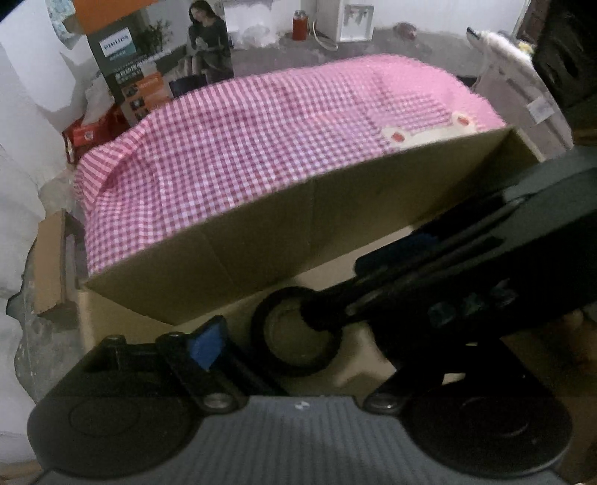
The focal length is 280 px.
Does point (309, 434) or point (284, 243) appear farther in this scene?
point (284, 243)

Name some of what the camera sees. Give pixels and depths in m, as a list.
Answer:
- printed carton [149,63]: 0.659 m
- red packet [86,134]: 0.801 m
- pink checked cloth [261,141]: 0.277 m

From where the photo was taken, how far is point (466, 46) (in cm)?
145.4

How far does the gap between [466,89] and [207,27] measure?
31.88 inches

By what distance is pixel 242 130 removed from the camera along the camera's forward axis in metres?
0.281

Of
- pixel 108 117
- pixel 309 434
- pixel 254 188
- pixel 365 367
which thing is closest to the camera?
pixel 309 434

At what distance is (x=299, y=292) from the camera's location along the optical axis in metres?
0.201

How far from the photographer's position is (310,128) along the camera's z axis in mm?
286

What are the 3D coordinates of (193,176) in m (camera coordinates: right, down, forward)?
(-0.107, -0.079, 0.258)

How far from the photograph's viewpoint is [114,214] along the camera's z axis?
235 millimetres

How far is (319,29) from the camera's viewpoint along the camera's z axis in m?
1.287

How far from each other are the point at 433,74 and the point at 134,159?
1.468 ft

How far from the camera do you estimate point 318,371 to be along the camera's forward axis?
0.603ft

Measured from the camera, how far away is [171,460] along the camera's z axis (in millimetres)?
39

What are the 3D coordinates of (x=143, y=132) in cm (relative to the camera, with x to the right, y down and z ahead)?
(-18.0, -14.1, 26.2)

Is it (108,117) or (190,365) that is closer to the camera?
(190,365)

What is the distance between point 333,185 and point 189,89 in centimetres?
99.8

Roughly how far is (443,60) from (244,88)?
1716mm
